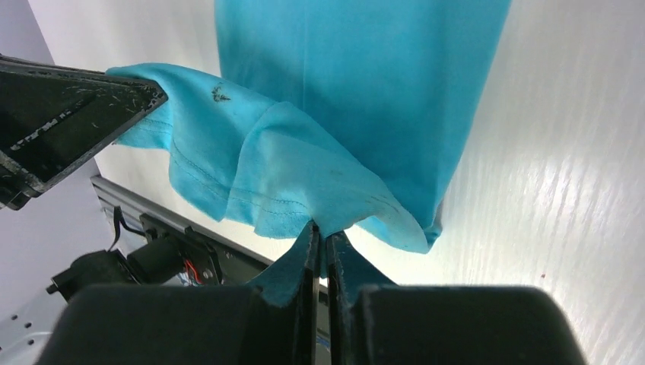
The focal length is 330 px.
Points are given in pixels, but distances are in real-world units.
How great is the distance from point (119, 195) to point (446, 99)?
0.581m

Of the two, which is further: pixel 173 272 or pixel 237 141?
pixel 173 272

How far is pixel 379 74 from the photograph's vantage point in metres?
0.192

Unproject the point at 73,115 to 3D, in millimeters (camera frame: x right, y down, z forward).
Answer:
(-135, -38, 178)

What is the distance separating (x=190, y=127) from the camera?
0.189 meters

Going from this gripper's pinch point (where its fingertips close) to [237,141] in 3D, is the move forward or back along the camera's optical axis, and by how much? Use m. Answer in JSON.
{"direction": "forward", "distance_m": 0.044}

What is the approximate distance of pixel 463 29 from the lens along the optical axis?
159mm

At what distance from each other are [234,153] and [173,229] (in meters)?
0.333

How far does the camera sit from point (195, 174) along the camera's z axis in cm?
19.7

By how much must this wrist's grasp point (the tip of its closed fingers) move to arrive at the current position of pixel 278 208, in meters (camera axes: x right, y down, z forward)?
(-0.022, -0.006, 0.021)

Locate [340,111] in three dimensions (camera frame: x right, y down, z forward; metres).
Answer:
(0.012, -0.048, 0.217)

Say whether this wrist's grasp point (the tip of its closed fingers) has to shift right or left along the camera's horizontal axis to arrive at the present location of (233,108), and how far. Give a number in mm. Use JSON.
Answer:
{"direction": "left", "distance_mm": 51}

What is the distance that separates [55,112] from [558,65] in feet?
0.822

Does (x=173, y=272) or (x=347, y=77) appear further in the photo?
(x=173, y=272)

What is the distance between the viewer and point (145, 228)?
1.737 feet

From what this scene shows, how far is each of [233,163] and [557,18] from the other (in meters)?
0.173

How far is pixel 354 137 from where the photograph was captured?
0.217m

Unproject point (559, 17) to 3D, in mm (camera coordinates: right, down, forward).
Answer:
(103, -72, 140)

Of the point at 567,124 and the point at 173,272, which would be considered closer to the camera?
the point at 567,124

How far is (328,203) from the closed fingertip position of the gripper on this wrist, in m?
0.012

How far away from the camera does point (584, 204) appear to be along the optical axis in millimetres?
161

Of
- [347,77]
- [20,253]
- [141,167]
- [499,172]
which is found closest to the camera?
[499,172]

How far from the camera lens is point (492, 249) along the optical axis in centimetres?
19.9

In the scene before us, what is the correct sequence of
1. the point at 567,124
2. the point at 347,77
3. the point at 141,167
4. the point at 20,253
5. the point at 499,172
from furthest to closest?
the point at 20,253
the point at 141,167
the point at 347,77
the point at 499,172
the point at 567,124

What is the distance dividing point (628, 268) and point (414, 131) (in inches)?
4.98

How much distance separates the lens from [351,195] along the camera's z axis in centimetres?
15.1

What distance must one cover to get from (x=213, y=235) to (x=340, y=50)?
0.312 m
